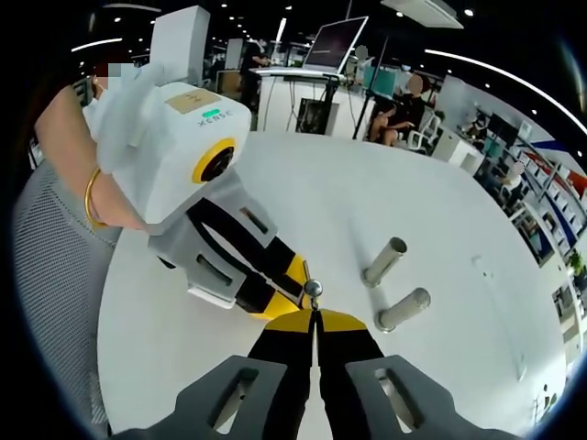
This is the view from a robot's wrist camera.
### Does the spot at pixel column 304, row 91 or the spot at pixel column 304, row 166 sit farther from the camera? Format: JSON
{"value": "spot at pixel column 304, row 91"}

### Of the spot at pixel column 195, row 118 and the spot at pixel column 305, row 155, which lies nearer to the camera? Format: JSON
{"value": "spot at pixel column 195, row 118"}

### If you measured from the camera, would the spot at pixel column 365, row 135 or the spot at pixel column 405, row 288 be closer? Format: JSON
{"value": "spot at pixel column 405, row 288"}

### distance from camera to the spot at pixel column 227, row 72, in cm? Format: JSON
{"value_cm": 302.7}

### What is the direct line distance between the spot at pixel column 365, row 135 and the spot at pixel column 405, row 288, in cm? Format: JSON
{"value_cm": 218.4}

